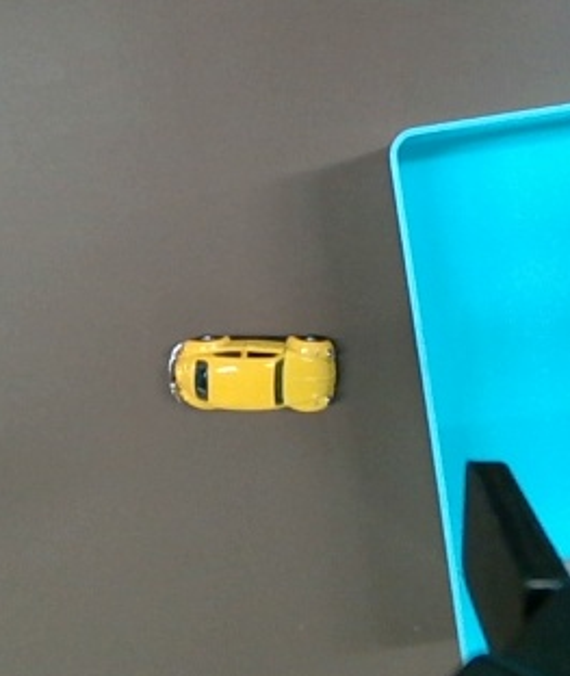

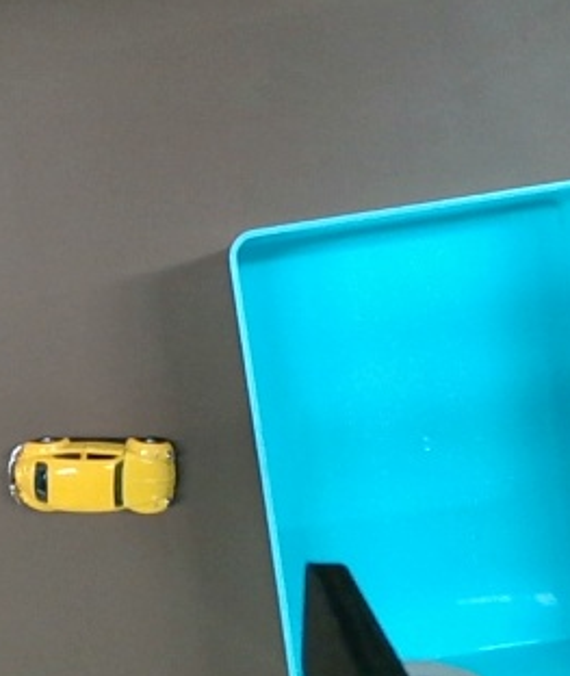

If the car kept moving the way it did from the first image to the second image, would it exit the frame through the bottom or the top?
the bottom
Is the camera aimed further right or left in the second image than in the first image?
right
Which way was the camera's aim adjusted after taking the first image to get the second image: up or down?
up
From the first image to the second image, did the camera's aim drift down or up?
up
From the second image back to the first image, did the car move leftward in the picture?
no
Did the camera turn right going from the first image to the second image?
yes
